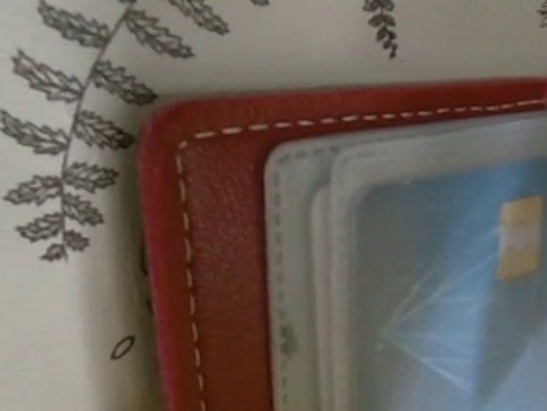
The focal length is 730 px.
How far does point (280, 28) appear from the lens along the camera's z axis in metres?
0.08

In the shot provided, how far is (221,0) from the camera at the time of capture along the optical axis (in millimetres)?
78

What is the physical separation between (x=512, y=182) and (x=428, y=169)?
16 millimetres

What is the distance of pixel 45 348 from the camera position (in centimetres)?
7.5

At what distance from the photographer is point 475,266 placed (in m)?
0.10

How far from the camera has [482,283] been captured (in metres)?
0.10

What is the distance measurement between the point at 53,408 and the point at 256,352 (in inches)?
0.85

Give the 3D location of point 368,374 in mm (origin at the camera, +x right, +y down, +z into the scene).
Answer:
(12, 21, 89)

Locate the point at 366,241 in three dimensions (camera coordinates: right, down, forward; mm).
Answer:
(11, 4, 85)

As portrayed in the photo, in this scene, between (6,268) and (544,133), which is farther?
(544,133)

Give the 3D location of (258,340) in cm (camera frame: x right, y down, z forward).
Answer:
(-0.2, 1.5, 8.1)

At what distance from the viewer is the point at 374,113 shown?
0.09 meters

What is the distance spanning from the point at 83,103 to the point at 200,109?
0.01 metres

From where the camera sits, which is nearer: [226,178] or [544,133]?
[226,178]

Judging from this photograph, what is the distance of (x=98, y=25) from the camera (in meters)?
0.07

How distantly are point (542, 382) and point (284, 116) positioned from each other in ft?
0.20

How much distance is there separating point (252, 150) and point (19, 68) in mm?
23

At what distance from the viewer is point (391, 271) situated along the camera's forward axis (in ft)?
0.29

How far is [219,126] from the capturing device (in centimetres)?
7.6

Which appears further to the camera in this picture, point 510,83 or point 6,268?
point 510,83
